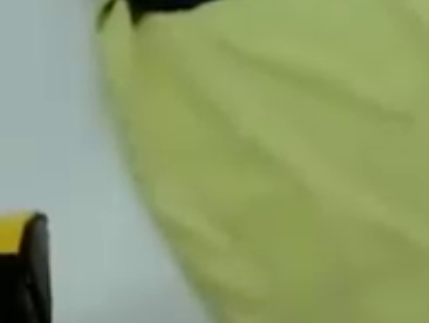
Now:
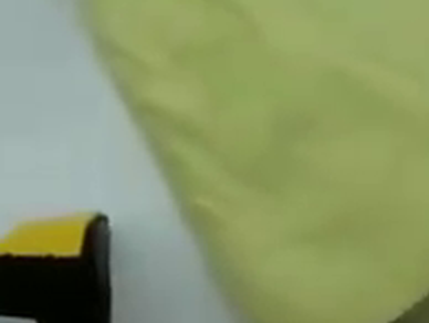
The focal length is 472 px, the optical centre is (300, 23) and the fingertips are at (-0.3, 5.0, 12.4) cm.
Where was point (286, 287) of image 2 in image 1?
out of view
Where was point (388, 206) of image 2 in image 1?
out of view
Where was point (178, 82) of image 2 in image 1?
[235, 259]
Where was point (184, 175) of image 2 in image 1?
out of view
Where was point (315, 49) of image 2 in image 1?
[356, 206]
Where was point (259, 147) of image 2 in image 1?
[308, 310]
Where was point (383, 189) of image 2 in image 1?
out of view
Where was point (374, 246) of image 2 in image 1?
out of view
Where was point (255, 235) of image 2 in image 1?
out of view
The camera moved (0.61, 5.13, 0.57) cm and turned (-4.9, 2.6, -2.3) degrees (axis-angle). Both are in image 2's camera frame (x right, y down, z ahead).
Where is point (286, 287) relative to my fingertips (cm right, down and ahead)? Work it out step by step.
Match in image 1: out of view, so can't triangulate
Depth by eye ≈ 12.2 cm
Right of the camera ≈ -0.4 cm
Down from the camera ≈ 7.7 cm
From the fingertips = (right, down, depth) - fingertips = (-0.4, 7.7, 12.2) - (-0.3, 5.0, 12.4) = (-0.1, 2.7, -0.2) cm
Between the fingers? no
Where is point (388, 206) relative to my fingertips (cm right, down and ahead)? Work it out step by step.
Match in image 1: out of view, so can't triangulate
Depth by eye ≈ 15.0 cm
Right of the camera ≈ 3.0 cm
Down from the camera ≈ 6.2 cm
From the fingertips = (right, down, depth) - fingertips = (3.0, 6.2, 15.0) - (-0.3, 5.0, 12.4) = (3.3, 1.2, 2.6) cm
Between the fingers? no
